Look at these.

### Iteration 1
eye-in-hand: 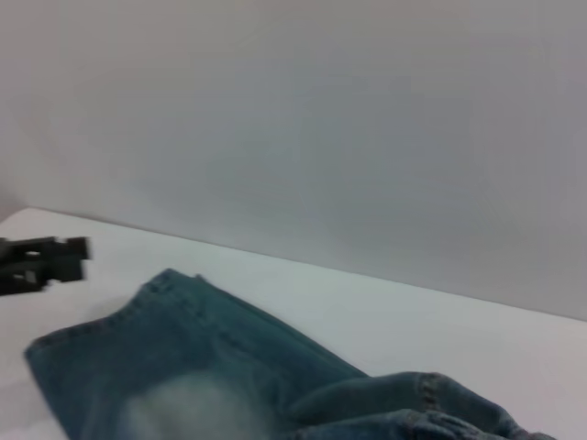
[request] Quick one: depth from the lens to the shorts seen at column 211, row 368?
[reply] 19.0 inches
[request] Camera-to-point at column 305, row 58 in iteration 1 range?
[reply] 15.7 inches

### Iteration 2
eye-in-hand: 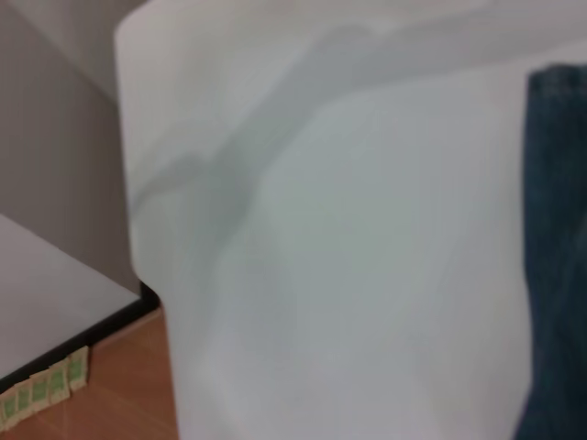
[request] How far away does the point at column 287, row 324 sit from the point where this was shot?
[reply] 13.6 inches
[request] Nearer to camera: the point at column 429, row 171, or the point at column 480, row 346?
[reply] the point at column 480, row 346
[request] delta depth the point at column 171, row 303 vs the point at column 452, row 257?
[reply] 3.2 inches

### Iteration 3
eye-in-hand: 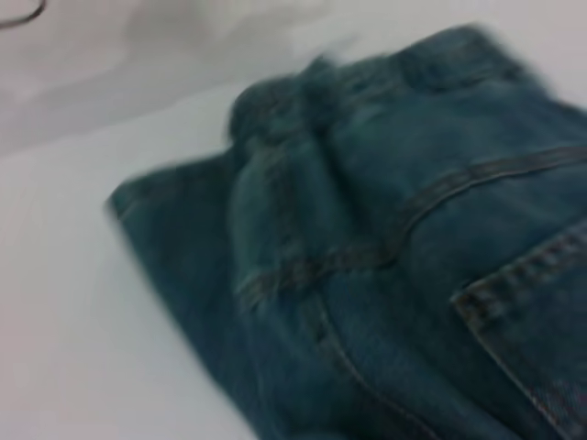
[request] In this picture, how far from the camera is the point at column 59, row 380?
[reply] 11.7 inches
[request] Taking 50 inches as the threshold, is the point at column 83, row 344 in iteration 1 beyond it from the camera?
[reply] no
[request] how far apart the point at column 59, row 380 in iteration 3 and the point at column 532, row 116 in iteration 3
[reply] 11.5 inches
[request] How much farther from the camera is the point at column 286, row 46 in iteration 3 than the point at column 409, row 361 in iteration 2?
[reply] 4.0 inches
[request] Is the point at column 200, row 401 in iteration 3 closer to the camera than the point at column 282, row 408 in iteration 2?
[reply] yes
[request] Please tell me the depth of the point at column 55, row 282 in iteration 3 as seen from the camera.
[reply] 13.1 inches
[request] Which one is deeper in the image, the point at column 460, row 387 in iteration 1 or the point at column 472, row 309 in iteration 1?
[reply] the point at column 472, row 309 in iteration 1
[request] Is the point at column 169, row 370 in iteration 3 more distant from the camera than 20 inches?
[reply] no
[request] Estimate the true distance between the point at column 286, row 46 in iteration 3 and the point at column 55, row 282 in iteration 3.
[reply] 8.7 inches
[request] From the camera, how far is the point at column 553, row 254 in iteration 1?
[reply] 15.7 inches
